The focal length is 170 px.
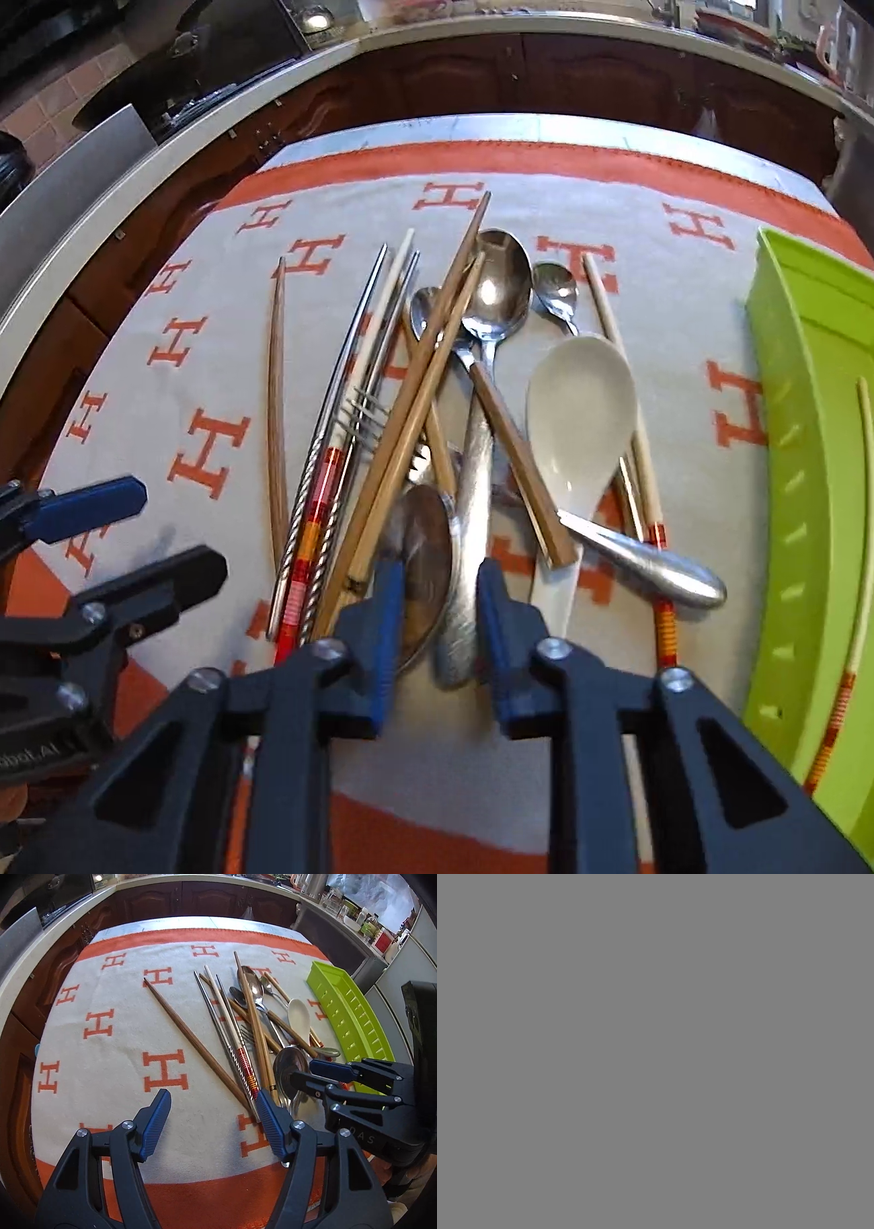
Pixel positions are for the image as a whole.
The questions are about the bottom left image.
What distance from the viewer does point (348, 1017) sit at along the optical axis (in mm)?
191

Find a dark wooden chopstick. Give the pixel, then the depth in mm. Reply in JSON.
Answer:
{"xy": [191, 1040], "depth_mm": 188}

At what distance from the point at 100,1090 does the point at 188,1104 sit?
99 millimetres

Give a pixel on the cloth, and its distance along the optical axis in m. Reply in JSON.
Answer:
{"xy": [123, 1043], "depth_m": 0.177}

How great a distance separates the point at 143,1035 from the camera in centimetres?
18.5

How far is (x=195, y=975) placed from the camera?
0.241m

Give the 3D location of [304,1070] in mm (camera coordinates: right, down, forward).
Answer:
(98, 27, 162)

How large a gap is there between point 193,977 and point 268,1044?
14.6cm

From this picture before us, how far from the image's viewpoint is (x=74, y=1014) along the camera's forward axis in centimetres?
18.5

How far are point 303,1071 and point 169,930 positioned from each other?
1.258 feet

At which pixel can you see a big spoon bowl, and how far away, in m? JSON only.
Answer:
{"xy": [290, 1070], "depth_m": 0.167}

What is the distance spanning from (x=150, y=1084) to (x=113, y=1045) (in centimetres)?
6.7

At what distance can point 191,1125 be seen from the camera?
14.7 centimetres

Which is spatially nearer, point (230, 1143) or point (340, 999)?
point (230, 1143)

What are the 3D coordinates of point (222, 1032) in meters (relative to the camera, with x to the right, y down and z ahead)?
(0.009, -0.015, 0.196)

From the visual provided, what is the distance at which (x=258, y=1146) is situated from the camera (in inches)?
5.64

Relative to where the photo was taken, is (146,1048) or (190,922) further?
(190,922)

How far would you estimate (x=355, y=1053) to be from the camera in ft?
0.607

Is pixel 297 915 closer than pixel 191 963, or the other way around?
pixel 191 963

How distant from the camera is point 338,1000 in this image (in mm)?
207
